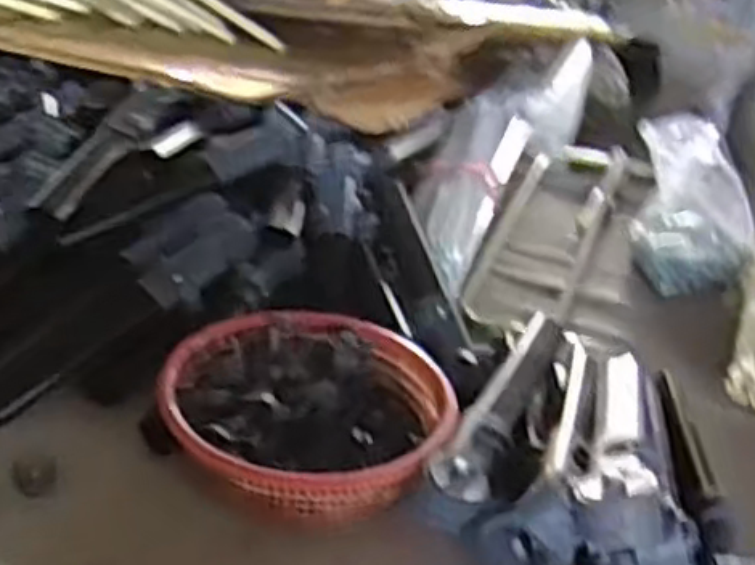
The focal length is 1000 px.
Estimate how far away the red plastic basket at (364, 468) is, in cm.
106.3
